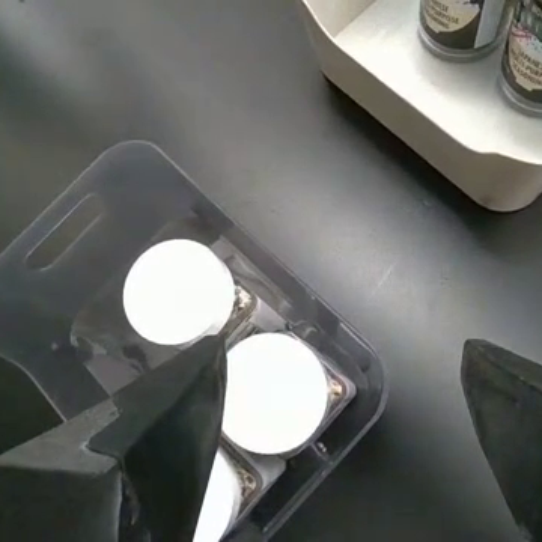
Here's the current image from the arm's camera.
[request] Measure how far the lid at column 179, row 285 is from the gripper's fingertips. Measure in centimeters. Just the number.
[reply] 11.2
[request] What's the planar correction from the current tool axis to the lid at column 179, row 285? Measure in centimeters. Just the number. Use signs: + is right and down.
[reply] (-6.1, 2.1)
